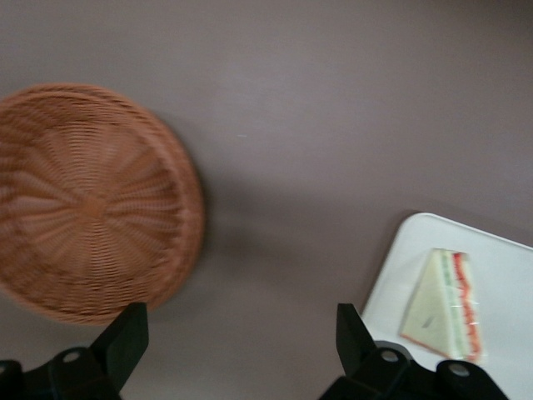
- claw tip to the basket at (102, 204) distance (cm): 33
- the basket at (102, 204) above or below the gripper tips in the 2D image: above
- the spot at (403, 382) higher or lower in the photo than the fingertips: lower
